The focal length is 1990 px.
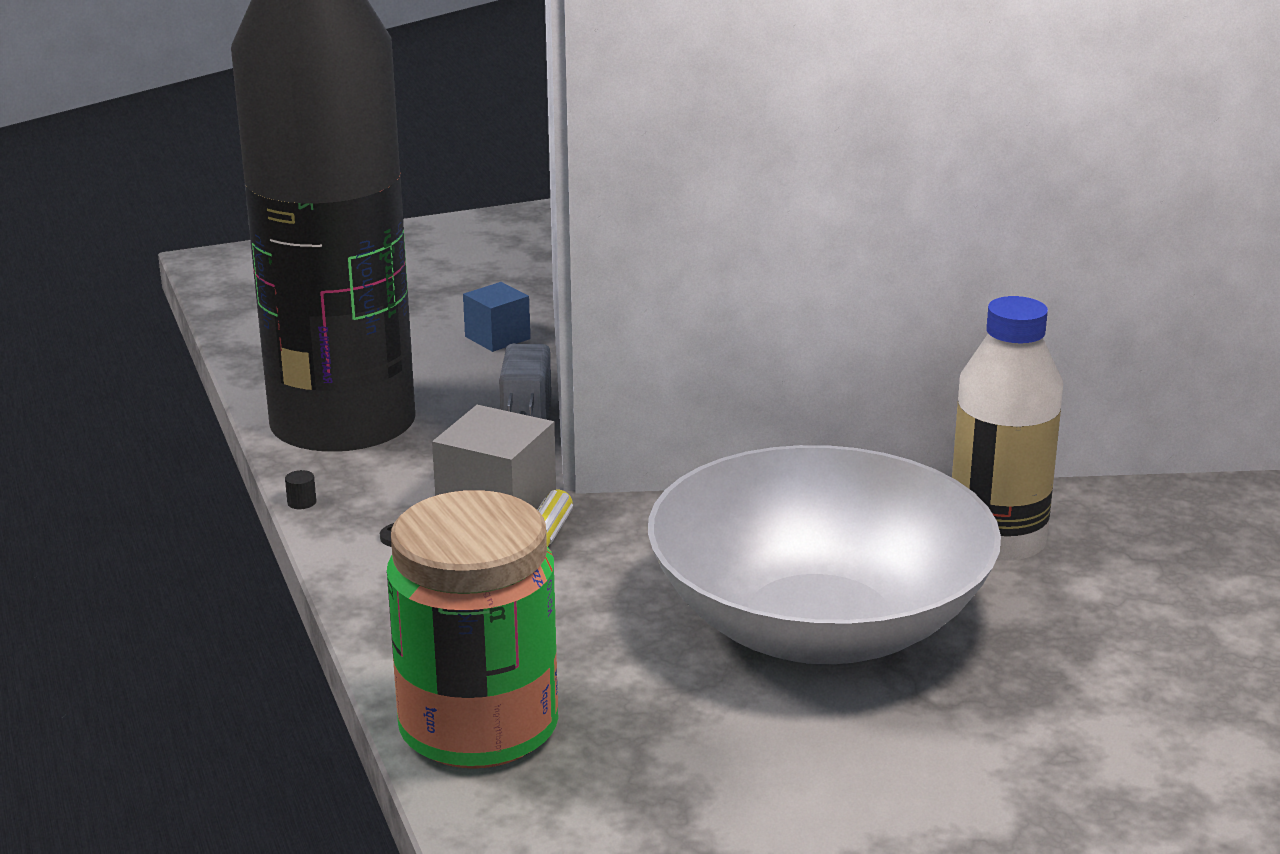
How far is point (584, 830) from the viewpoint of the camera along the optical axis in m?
0.858

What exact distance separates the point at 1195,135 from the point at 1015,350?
6.14 inches

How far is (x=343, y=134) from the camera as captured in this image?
3.552 feet

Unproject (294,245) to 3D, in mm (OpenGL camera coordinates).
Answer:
(-193, 101, -1109)

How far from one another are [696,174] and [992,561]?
25.5 centimetres

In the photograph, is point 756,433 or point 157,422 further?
point 157,422

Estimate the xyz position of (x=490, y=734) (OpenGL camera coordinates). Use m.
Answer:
(-0.066, -0.136, -0.882)

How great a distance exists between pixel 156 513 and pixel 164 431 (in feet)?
0.705

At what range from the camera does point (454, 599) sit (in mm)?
853

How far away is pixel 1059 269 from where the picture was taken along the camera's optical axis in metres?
1.076

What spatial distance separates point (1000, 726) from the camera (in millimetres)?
923

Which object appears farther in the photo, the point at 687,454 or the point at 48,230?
the point at 48,230

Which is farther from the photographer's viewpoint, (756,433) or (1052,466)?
(756,433)

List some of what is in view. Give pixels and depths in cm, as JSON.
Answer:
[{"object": "block", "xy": [496, 316], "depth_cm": 127.9}, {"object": "bottle", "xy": [1011, 424], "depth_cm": 101.7}]

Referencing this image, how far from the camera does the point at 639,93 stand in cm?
101.6

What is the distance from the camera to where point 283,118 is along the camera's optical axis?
1.075 meters

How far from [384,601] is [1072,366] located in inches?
15.72

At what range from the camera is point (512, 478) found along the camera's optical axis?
3.477 ft
